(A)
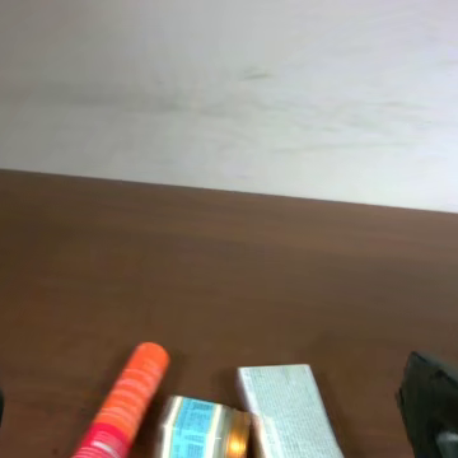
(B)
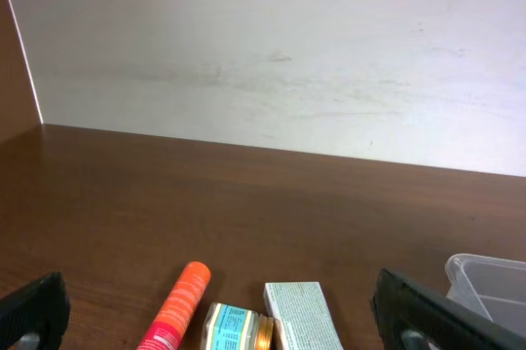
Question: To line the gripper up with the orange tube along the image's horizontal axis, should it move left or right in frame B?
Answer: left

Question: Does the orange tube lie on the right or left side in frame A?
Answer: left

